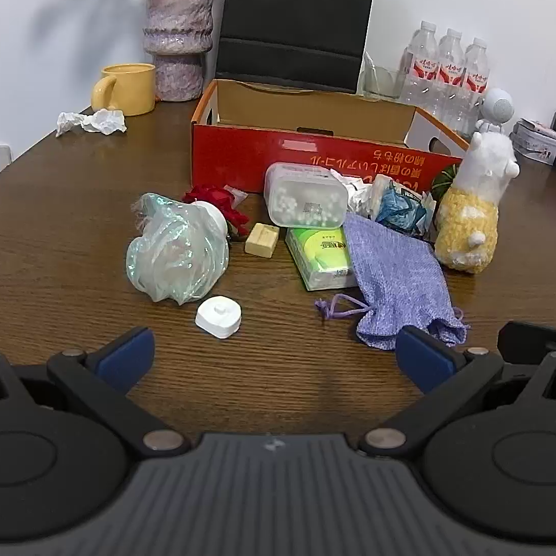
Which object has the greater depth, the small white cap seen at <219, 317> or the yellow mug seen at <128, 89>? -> the yellow mug
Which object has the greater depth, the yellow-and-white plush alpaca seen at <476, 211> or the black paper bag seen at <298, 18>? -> the black paper bag
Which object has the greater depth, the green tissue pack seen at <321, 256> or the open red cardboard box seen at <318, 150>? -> the open red cardboard box
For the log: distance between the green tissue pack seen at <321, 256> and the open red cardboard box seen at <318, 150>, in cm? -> 13.2 cm
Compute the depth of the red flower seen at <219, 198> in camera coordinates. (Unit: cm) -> 30.7 cm
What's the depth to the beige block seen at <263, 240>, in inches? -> 12.2 in
